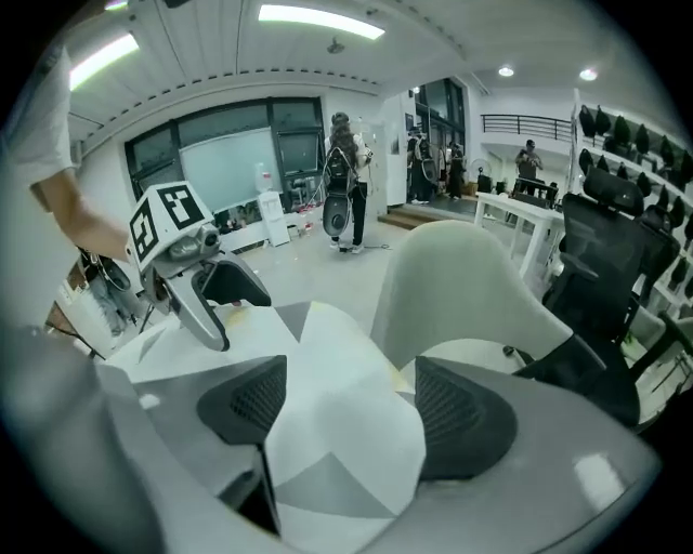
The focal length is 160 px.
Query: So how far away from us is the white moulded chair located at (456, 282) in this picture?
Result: Approximately 28 centimetres.
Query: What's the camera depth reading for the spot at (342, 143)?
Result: Roughly 123 centimetres from the viewpoint.
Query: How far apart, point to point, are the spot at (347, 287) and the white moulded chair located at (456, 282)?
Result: My estimate is 124 centimetres.
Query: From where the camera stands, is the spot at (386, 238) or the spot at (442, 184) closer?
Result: The spot at (386, 238), by the look of it.
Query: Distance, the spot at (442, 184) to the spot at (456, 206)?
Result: Approximately 162 centimetres.
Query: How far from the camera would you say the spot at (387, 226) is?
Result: 274 centimetres.
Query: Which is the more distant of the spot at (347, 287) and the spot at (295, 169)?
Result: I'd go with the spot at (295, 169).
